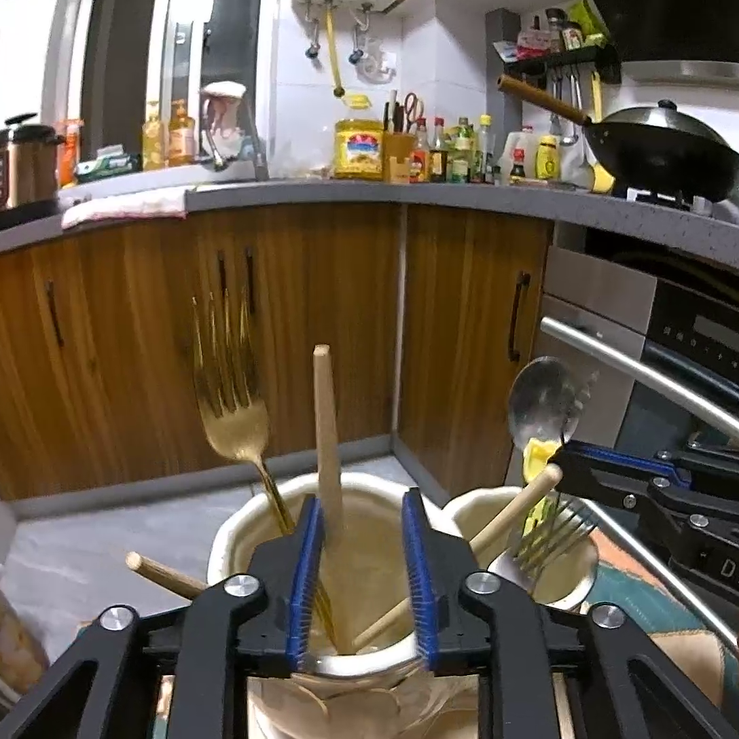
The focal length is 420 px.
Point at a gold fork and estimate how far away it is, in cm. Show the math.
Location: (233, 411)
Edges: (202, 422), (267, 409)
Size in pixels = √((267 - 202)² + (422 - 409)²) = 66 px
Real size ≈ 2.4 cm
Depth = focal length × real size / size in pixels = 420 × 2.4 / 66 = 15.3 cm
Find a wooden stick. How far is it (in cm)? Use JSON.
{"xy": [547, 479], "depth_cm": 12.5}
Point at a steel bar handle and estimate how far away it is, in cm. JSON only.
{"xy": [709, 411], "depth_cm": 31.9}
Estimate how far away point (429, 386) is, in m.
0.99
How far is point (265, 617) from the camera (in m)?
0.07
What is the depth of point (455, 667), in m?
0.07
